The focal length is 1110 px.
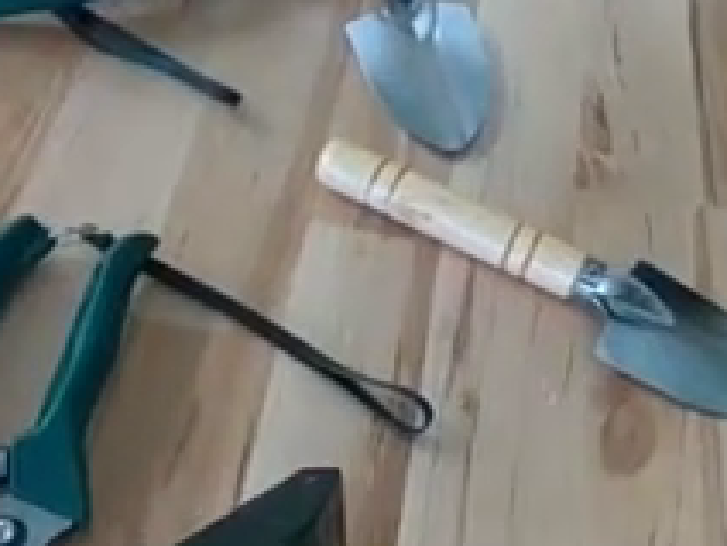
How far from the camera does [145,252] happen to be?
0.345m

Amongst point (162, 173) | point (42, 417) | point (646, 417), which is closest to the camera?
point (42, 417)

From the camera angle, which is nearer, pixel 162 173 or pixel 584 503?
pixel 584 503

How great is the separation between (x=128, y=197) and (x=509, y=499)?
0.517ft

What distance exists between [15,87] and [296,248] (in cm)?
11.4

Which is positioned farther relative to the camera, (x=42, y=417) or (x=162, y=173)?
(x=162, y=173)

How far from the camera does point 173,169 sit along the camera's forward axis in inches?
15.11

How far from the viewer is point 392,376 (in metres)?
0.343

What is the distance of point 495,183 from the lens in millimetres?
396

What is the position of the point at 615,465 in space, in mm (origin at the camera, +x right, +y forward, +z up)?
(77, 331, -59)

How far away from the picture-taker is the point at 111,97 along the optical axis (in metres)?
0.401

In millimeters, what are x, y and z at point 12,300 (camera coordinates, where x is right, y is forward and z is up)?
(-102, 344, -9)

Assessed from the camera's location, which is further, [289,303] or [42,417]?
[289,303]

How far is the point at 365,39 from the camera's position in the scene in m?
0.427

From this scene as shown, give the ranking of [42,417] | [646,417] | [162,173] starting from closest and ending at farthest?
[42,417], [646,417], [162,173]

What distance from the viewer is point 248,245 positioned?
1.206 feet

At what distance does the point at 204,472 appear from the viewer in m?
0.317

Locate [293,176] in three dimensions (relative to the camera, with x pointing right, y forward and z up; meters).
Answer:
(-0.022, 0.388, 0.032)

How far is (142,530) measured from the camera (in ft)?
1.001

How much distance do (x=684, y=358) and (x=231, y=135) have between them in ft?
0.564

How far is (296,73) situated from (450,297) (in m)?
0.110

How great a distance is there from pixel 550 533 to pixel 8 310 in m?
0.171

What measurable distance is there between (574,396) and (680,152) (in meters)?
0.124
